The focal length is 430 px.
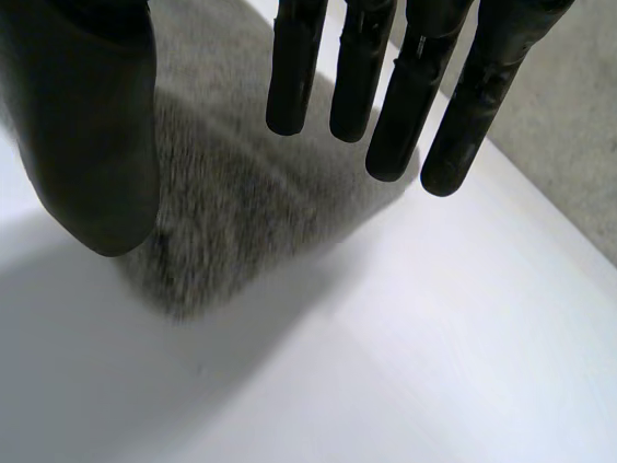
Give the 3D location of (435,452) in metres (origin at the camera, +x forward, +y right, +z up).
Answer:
(0.179, 0.052, -0.091)

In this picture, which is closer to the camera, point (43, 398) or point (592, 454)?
point (43, 398)

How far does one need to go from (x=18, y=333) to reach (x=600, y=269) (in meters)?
0.616

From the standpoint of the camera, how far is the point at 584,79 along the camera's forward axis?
56.4 centimetres

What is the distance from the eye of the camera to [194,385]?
0.440 feet

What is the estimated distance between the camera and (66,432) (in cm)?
10.9

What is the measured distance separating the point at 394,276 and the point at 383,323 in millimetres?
38

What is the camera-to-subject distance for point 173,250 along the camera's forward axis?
15.6 centimetres

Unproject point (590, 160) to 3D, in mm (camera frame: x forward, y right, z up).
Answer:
(592, 384, 97)

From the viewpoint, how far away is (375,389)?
179mm

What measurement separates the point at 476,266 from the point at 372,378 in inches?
6.33

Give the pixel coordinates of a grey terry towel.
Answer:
(234,182)

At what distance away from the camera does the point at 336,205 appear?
0.784 ft

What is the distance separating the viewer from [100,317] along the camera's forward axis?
0.129 meters

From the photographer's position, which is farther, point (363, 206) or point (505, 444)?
point (363, 206)

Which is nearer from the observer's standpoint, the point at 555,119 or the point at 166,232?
the point at 166,232

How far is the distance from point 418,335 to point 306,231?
77mm

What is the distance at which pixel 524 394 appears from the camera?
24.7 cm
